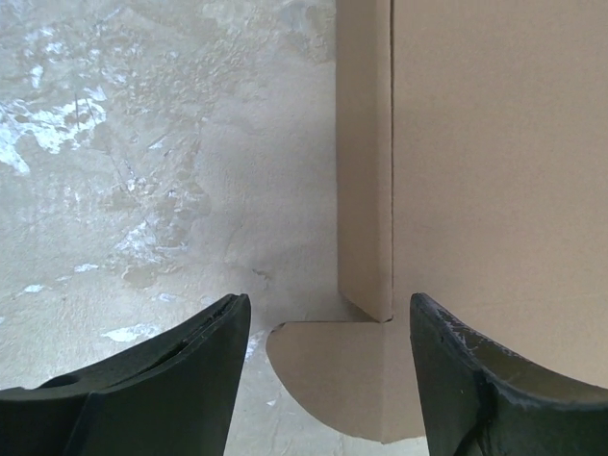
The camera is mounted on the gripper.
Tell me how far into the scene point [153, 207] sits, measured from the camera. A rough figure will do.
It's about 20cm away.
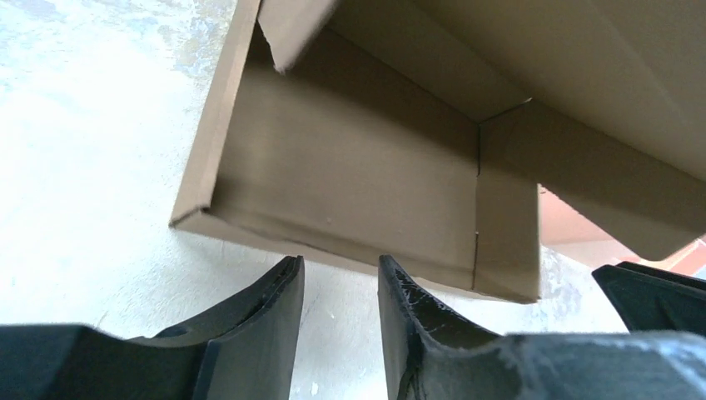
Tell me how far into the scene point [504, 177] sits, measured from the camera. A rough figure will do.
It's about 33cm away.
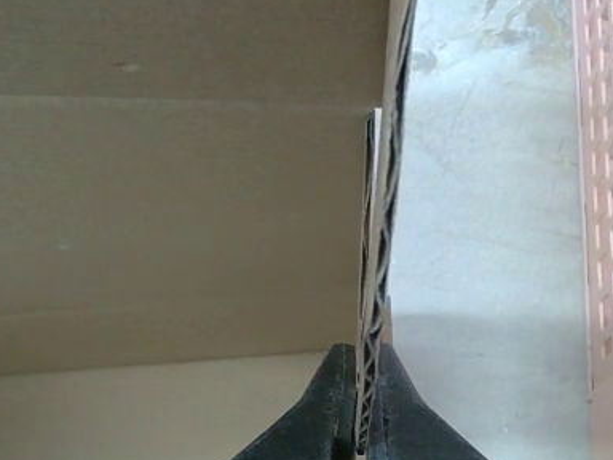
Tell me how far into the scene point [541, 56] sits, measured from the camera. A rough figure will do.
It's about 40cm away.
